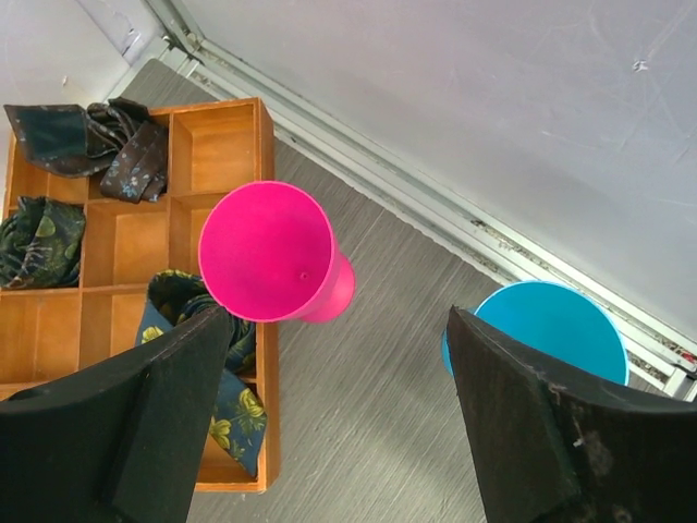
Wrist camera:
[request] Which sideways direction, right or left, would bring the gripper nearer to the turquoise plastic cup as the camera sees it?
[reply] right
[request] Would the turquoise plastic cup be left of centre in a horizontally flipped copy of this image?
[reply] yes
